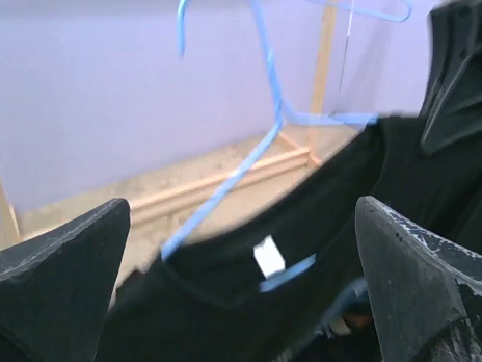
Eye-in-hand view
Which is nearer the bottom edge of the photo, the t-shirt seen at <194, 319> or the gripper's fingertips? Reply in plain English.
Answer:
The t-shirt seen at <194, 319> is closer to the bottom edge than the gripper's fingertips.
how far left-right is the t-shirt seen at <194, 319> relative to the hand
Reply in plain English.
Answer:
4.0 centimetres left, more or less.
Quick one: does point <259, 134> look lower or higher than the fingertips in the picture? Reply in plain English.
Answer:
In the picture, point <259, 134> appears higher than the fingertips.
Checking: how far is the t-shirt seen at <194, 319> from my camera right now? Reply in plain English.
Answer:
I'd estimate 28.1 centimetres.
